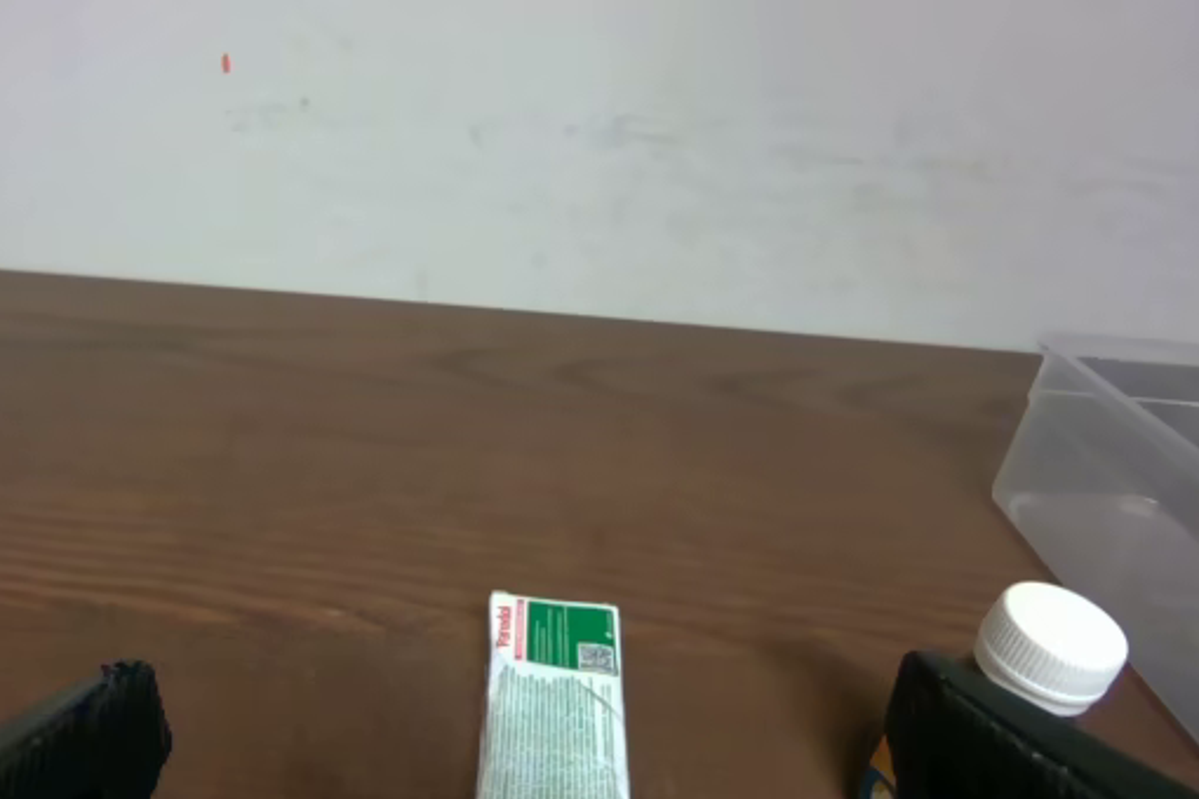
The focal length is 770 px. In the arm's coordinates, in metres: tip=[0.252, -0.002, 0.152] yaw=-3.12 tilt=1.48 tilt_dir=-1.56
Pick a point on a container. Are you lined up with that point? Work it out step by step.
Container: at (1127, 473)
Where the gripper would land if lowered vertically: below the picture
Offset right in the picture ≈ 0.291 m
Offset up in the picture ≈ 0.220 m
Picture right, in the arm's axes = (cos(yaw), sin(yaw)) = (cos(-3.12), sin(-3.12)) = (-1.000, -0.022)
Picture up, in the arm's axes = (-sin(yaw), cos(yaw)) = (0.022, -1.000)
Move = offset right × picture right + offset up × picture up = 0.291 × (-1.000, -0.022) + 0.220 × (0.022, -1.000) = (-0.286, -0.226) m
New position = tip + move = (0.252, -0.002) + (-0.286, -0.226) = (-0.034, -0.228) m
Length of the move = √((-0.286)² + (-0.226)²) = 0.365 m
Lined up (within 0.02 m)? 0.365 ≥ 0.02, so no
